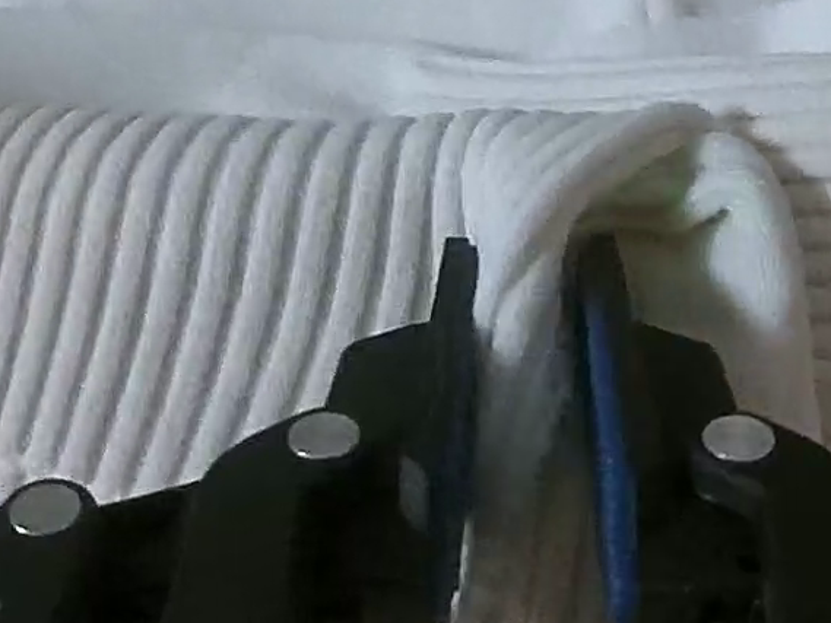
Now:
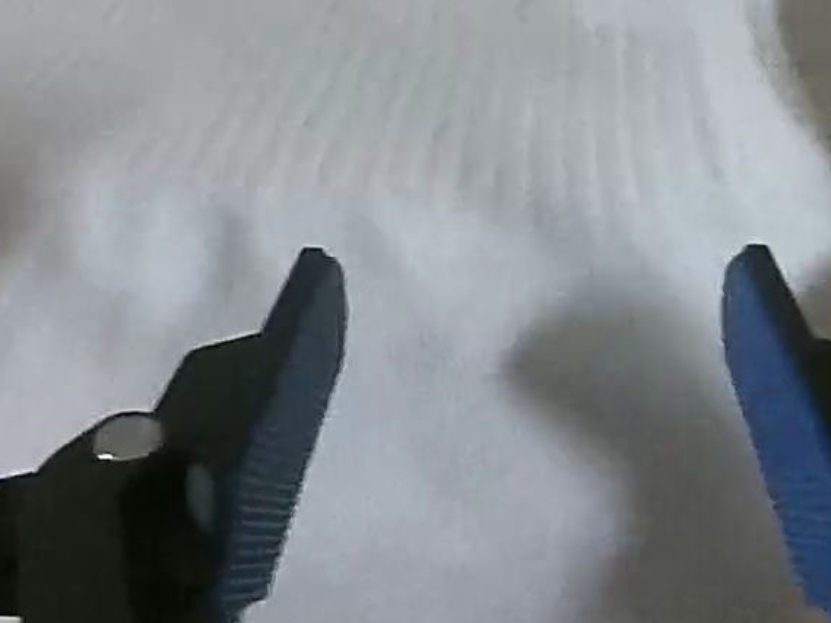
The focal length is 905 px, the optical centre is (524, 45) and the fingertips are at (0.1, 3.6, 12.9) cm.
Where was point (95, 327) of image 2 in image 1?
out of view
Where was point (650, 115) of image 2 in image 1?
[536, 75]
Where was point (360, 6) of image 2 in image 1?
out of view
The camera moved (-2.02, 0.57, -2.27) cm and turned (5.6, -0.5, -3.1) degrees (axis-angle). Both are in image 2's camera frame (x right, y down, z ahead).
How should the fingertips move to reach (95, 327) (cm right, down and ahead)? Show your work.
Match in image 1: out of view, so can't triangulate
Depth ≈ 16.1 cm
Right of the camera ≈ -8.6 cm
Down from the camera ≈ 5.7 cm
From the fingertips = (right, down, depth) − fingertips = (-8.6, 5.7, 16.1) − (0.1, 3.6, 12.9) = (-8.7, 2.1, 3.2) cm
Is that point where the fingertips would close? no
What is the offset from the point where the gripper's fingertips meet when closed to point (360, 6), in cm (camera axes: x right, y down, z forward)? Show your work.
Match in image 1: out of view, so can't triangulate
Depth ≈ 22.7 cm
Right of the camera = (x − centre x) × depth / focal length = (360 − 524) × 22.7 / 905 = -4.1 cm
Down from the camera = (y − centre y) × depth / focal length = (6 − 45) × 22.7 / 905 = -1.0 cm
From the fingertips = (right, down, depth) − fingertips = (-4.1, -1.0, 22.7) − (0.1, 3.6, 12.9) = (-4.2, -4.6, 9.8) cm
Is that point where the fingertips would close? no
